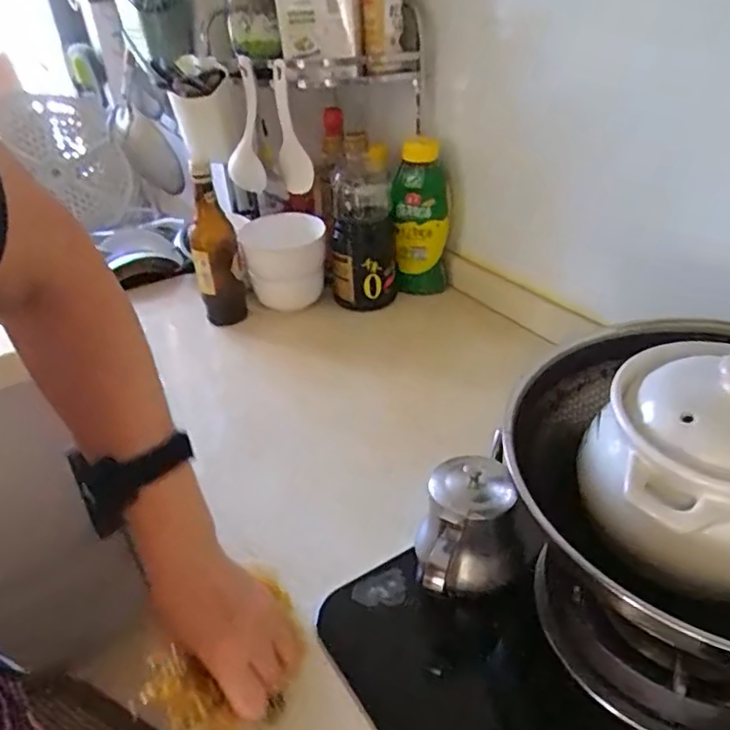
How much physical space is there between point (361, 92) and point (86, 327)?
0.907 metres

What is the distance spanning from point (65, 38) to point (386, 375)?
113.1cm

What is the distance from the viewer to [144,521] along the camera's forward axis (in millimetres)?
406

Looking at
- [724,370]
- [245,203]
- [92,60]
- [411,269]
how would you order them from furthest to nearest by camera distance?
[92,60]
[245,203]
[411,269]
[724,370]

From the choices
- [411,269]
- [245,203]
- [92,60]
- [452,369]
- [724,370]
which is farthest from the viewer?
[92,60]

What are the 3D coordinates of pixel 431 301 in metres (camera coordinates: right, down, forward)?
(0.111, -0.105, 0.989)

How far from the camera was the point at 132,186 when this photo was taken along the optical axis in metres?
1.400

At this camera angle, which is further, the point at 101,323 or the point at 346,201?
the point at 346,201

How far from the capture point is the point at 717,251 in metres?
1.009

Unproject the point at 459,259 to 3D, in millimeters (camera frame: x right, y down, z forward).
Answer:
(161, -178, 1011)

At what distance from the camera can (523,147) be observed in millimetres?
1119

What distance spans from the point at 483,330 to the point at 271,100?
1.550 feet

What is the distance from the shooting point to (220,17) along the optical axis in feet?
2.931

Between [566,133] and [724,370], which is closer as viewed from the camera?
[724,370]

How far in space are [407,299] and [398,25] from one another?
1.322ft

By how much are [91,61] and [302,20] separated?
28.53 inches

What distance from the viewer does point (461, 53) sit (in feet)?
3.608

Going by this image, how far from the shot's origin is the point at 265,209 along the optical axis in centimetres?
104.0

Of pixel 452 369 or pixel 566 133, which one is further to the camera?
pixel 566 133

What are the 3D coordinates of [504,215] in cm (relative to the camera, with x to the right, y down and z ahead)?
(30.6, -32.8, 131.0)

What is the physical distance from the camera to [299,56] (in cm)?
88.9

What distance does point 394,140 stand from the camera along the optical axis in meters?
1.161

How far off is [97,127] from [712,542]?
4.780 ft
